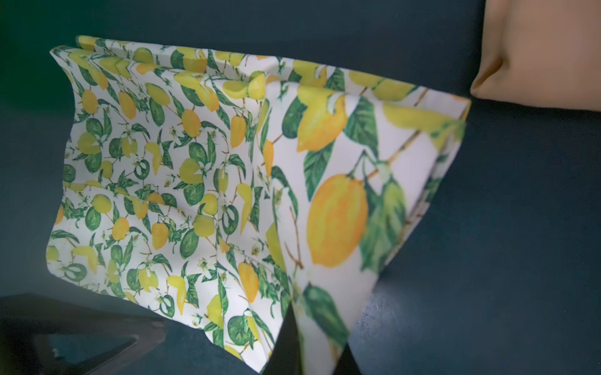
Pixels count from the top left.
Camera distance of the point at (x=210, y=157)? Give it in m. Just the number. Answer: 0.196
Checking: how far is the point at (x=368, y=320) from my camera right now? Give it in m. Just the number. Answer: 0.176
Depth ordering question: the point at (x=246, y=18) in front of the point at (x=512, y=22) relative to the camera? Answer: no
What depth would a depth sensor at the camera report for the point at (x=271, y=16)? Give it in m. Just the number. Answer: 0.181
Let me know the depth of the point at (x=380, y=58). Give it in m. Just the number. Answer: 0.162
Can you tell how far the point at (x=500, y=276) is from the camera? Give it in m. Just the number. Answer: 0.151
